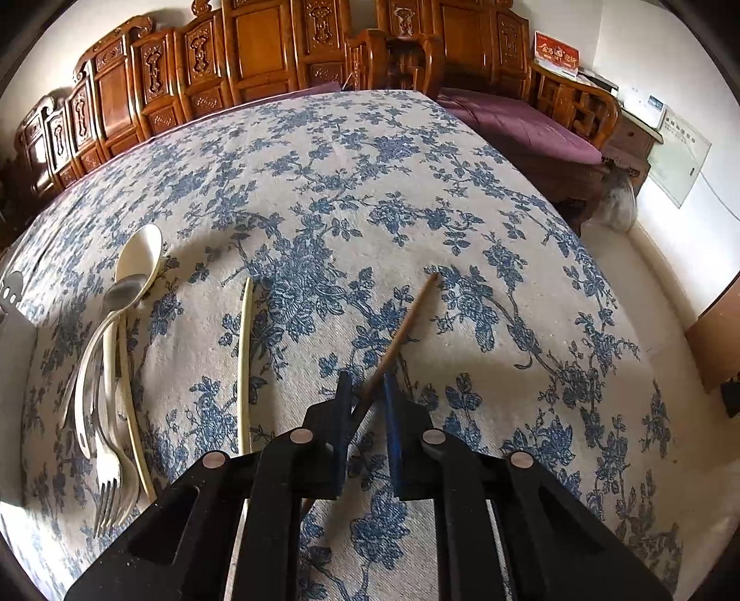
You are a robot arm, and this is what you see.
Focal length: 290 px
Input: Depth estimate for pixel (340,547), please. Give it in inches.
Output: Close to 3.5 inches.
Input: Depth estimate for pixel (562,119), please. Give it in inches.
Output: Close to 28.4 inches.
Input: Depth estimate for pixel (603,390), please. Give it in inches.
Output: Close to 4.8 inches.
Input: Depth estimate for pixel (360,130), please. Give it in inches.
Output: Close to 11.6 inches.
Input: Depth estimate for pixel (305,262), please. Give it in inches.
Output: Close to 6.8 inches.
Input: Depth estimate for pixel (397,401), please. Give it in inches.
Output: Close to 4.0 inches.
